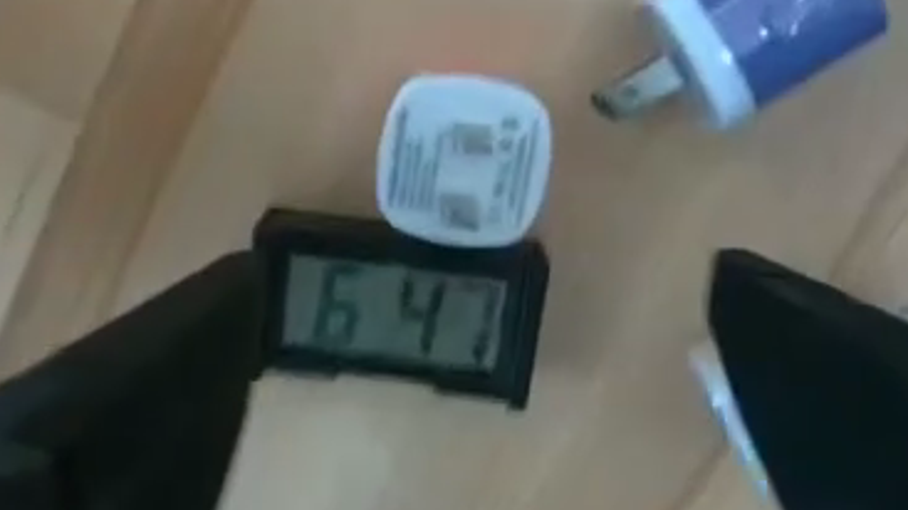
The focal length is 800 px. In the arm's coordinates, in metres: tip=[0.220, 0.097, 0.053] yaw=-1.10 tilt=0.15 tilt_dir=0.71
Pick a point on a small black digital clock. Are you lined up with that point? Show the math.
Small black digital clock: pixel (406, 308)
Where the gripper would land: (482, 207)
Offset right in the picture ≈ -0.015 m
Offset up in the picture ≈ -0.027 m
Picture right, in the arm's axes = (cos(yaw), sin(yaw)) = (cos(-1.10), sin(-1.10)) = (0.454, -0.891)
Picture up, in the arm's axes = (-sin(yaw), cos(yaw)) = (0.891, 0.454)
Move = offset right × picture right + offset up × picture up = -0.015 × (0.454, -0.891) + (-0.027) × (0.891, 0.454) = (-0.031, 0.001) m
Target = tip + move = (0.220, 0.097) + (-0.031, 0.001) = (0.189, 0.098) m
Distance to move = √((-0.031)² + 0.001²) = 0.031 m
Lined up (within 0.02 m)? 0.031 ≥ 0.02, so no
